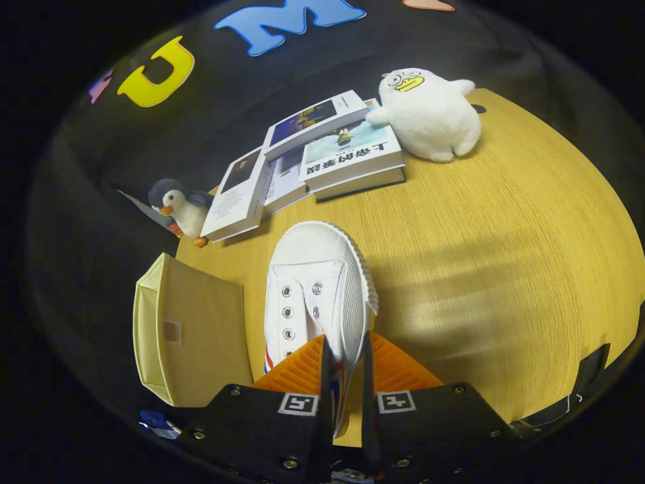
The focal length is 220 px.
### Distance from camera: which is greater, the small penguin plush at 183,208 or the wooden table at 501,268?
small penguin plush

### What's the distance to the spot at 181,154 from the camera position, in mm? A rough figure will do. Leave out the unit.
685

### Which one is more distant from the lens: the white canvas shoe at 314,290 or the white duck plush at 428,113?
white duck plush

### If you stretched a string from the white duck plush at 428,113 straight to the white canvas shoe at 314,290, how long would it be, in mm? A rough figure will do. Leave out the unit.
301

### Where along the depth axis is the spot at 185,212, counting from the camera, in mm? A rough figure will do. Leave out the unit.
499

